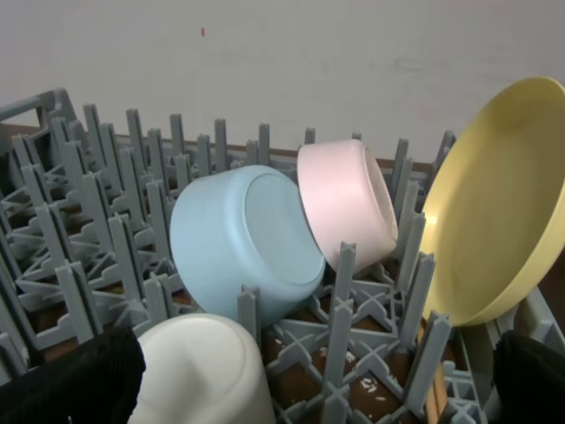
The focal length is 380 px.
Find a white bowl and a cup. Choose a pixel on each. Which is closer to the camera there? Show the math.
White bowl: at (349, 203), depth ≈ 27.9 cm
Cup: at (200, 377), depth ≈ 14.5 cm
Depths: 14.5 < 27.9
Closer: cup
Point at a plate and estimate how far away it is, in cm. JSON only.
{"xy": [507, 201], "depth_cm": 27.1}
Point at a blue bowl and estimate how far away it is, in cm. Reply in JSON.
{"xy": [247, 240], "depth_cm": 22.7}
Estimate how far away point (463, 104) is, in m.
0.565
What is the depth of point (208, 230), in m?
0.228
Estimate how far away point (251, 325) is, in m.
0.215
